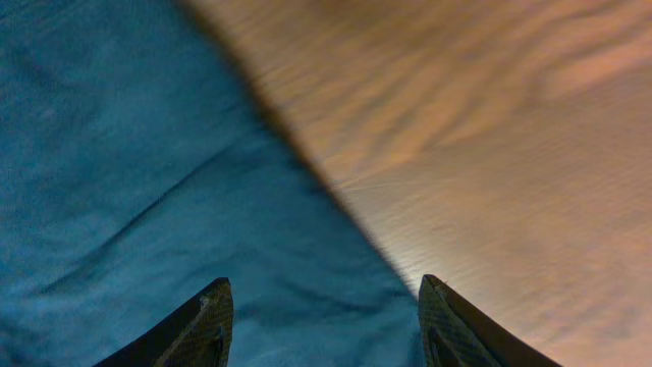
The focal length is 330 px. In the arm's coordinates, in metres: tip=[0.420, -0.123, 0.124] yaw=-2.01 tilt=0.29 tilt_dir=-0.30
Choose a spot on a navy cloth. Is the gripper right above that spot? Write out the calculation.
Navy cloth: pixel (161, 199)
Going straight down, the gripper lands at: (331, 205)
Offset right in the image ≈ -0.121 m
Offset up in the image ≈ 0.002 m
Image right, in the arm's axes = (cos(yaw), sin(yaw)) = (cos(-2.01), sin(-2.01)) = (-0.425, -0.905)
Image up, in the arm's axes = (-sin(yaw), cos(yaw)) = (0.905, -0.425)
Move = offset right × image right + offset up × image up = -0.121 × (-0.425, -0.905) + 0.002 × (0.905, -0.425) = (0.053, 0.109) m
Target = tip + move = (0.420, -0.123) + (0.053, 0.109) = (0.473, -0.014) m
Length of the move = √(0.053² + 0.109²) = 0.121 m
Lined up (within 0.02 m)? 0.121 ≥ 0.02, so no
